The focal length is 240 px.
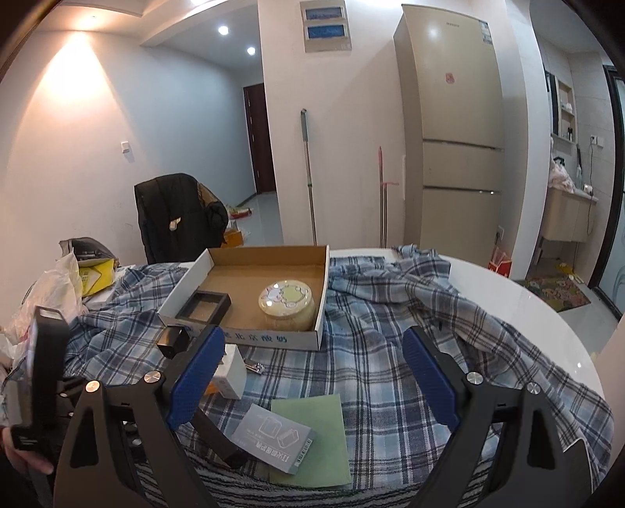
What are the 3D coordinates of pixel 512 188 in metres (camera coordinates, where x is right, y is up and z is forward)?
(1.349, 0.489, 1.136)

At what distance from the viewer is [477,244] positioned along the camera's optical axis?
119.5 cm

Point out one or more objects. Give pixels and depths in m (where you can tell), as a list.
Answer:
- grey packet (274,438): 0.160 m
- yellow box (93,273)
- black jacket (175,218): 1.367 m
- green card (312,414): 0.193 m

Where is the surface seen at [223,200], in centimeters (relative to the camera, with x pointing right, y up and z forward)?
(-128.7, 88.3, 325.5)

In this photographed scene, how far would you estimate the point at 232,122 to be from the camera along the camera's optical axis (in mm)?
3335

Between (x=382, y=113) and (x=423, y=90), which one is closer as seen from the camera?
(x=423, y=90)

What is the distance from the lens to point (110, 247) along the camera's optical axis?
4.600ft

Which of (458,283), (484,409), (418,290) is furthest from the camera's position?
(458,283)

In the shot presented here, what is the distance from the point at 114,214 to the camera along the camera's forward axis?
4.686 ft

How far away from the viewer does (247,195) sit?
4081 millimetres

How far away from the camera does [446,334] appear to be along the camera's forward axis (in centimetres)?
26.7

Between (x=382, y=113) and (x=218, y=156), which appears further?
(x=218, y=156)

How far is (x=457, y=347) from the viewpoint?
0.802ft

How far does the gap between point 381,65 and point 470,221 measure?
1180 mm

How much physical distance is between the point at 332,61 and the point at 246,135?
3132mm

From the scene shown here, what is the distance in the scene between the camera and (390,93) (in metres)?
1.272

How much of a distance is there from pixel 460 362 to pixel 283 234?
5.723 ft

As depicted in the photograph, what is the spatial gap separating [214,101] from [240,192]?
1.594 m
